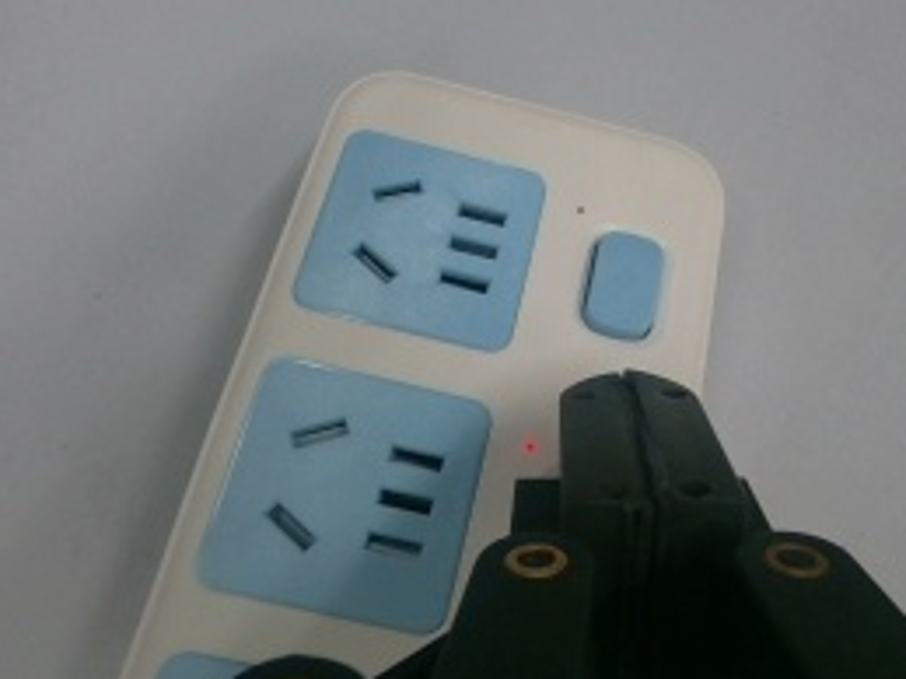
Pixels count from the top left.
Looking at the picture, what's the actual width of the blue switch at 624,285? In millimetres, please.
12 millimetres
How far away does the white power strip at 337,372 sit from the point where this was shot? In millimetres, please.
115 millimetres
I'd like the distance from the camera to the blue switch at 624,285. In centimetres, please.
12.6 centimetres
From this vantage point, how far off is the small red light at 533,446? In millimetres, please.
116 millimetres
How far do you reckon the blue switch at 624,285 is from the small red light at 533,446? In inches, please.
1.2 inches
